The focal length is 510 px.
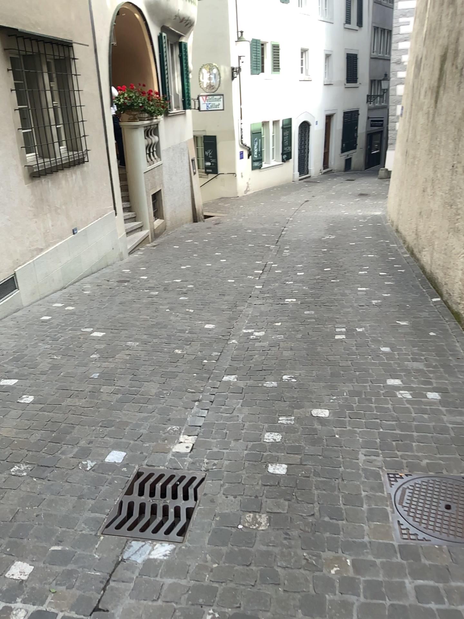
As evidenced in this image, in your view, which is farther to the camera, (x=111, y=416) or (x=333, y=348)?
(x=333, y=348)

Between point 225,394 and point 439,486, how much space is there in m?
1.48

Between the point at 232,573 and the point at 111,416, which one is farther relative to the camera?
the point at 111,416

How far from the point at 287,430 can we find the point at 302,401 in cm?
38

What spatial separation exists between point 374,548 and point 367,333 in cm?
261

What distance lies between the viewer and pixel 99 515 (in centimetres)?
231

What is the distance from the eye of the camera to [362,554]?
2.03m

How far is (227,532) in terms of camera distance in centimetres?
219

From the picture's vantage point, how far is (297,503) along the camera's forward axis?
235 centimetres

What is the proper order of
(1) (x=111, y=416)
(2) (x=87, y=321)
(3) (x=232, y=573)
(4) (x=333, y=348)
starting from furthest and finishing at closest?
(2) (x=87, y=321), (4) (x=333, y=348), (1) (x=111, y=416), (3) (x=232, y=573)

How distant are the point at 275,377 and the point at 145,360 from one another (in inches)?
41.7

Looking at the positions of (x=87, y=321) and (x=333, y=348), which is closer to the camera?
(x=333, y=348)

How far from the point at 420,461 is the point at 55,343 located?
307cm

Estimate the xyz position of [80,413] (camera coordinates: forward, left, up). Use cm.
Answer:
(320, 94, -69)

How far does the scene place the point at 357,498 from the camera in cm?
237

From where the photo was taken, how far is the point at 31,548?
2.09 m

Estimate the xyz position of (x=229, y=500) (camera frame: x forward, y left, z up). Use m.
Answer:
(2.40, 0.01, -0.92)

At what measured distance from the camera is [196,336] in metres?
4.56

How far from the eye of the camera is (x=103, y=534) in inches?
86.1

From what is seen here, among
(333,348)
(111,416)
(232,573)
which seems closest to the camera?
(232,573)

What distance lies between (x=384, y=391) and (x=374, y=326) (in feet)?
4.35

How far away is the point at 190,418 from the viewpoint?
3.16 m

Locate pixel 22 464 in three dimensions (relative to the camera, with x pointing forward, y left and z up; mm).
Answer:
(2676, 1090, -841)
